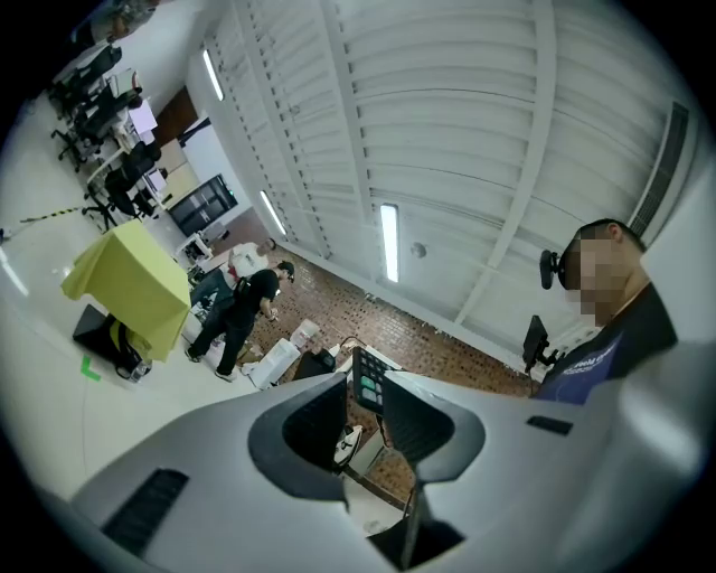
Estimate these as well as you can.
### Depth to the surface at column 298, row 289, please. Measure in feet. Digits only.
11.5

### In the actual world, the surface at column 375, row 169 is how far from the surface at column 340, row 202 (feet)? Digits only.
3.0

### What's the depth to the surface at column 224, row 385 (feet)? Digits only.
5.0

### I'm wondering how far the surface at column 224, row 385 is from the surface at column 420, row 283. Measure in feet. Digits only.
10.3

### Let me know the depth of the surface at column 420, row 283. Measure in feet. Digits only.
9.0

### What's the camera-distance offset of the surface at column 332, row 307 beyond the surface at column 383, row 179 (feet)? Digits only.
4.2

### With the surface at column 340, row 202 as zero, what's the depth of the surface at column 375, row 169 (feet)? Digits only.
-2.5

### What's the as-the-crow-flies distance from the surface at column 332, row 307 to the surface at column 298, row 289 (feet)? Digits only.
3.3

